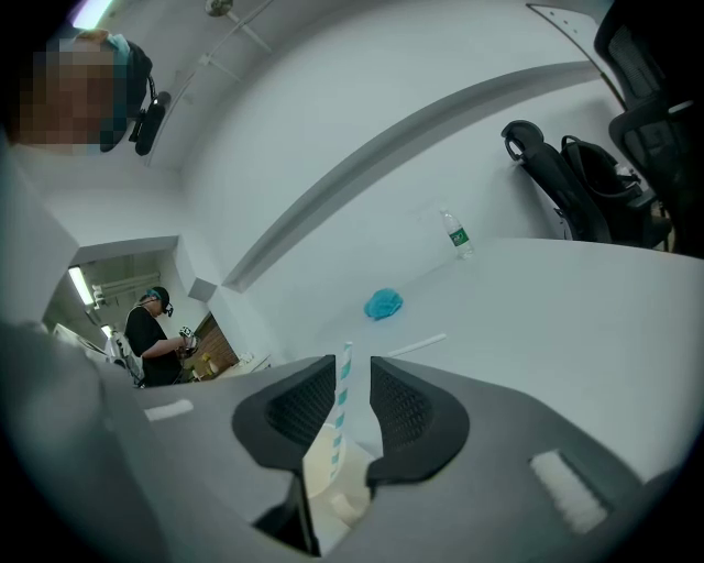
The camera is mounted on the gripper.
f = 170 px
If I'm looking through this camera, how far away is point [476, 189]?
[1] 106.6 cm
[2] 74.0 cm
[3] 51.4 cm
2
For this image, determine the depth of point [275, 250].
[1] 66.2 cm
[2] 225.3 cm
[3] 122.2 cm
3
Say the depth of point [244, 146].
[1] 201.8 cm
[2] 902.6 cm
[3] 95.4 cm
[4] 426.8 cm
3
Which of point [297, 200] or point [472, 361] is the shorter distance from the camera?
[1] point [472, 361]
[2] point [297, 200]
1
